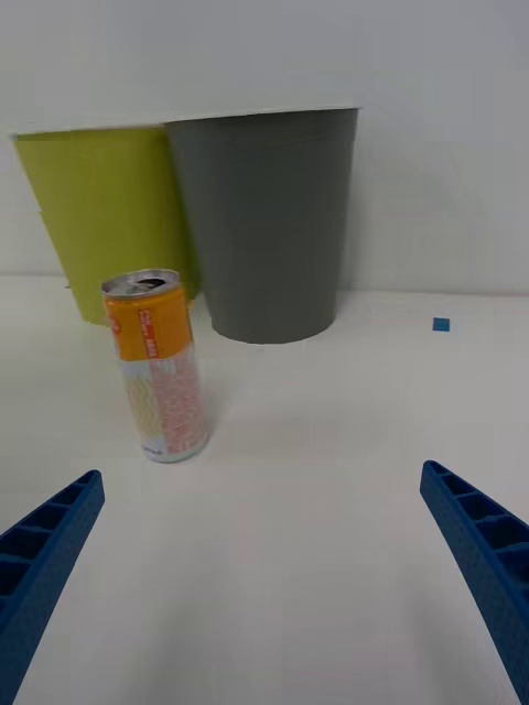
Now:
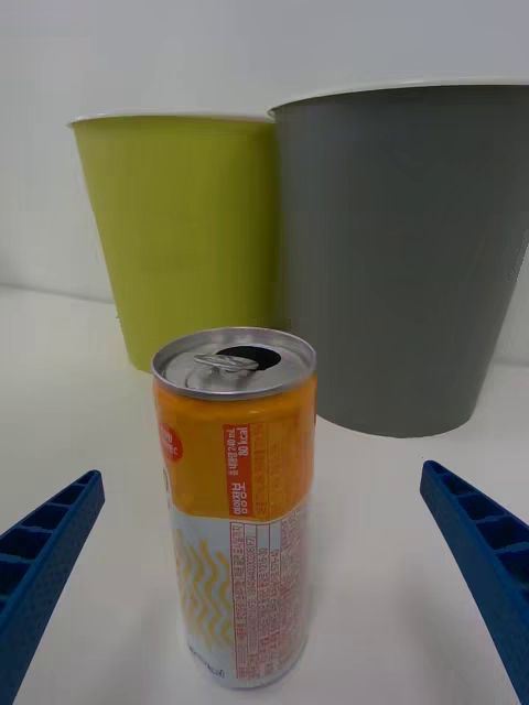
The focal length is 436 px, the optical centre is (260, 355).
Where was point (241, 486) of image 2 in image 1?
[151, 341]
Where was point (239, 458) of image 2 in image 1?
[147, 326]
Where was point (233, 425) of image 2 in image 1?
[141, 309]
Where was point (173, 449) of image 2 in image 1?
[117, 328]
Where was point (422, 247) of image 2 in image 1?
[269, 212]
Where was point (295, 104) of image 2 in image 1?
[176, 122]
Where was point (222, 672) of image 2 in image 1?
[160, 451]
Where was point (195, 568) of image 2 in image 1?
[137, 391]
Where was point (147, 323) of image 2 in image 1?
[94, 285]
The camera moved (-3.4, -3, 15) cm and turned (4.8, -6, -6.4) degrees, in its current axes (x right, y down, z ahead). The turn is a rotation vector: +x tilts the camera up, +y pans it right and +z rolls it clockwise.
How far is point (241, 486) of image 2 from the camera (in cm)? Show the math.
In image 1: (151, 341)
Lens distortion: small
Without the rotation = (151, 341) rotated by (-4.8, 6, 6.4) degrees = (199, 368)
Parallax in y = 368 - 486 = -118 px
Pixels from centre = 368 - 355 = 13 px
Depth = (focal length · move down - pixels from centre · move ahead) / parallax = (436 · (-3) - 13 · 15) / (-118) = (-1308 - 195) / (-118) = -1503 / (-118) = 12.7 cm
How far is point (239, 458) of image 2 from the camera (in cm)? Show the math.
In image 1: (147, 326)
Lens distortion: small
Without the rotation = (147, 326) rotated by (-4.8, 6, 6.4) degrees = (197, 353)
Parallax in y = 353 - 458 = -105 px
Pixels from centre = 353 - 355 = -2 px
Depth = (focal length · move down - pixels from centre · move ahead) / parallax = (436 · (-3) - (-2) · 15) / (-105) = (-1308 - (-30)) / (-105) = -1278 / (-105) = 12.2 cm
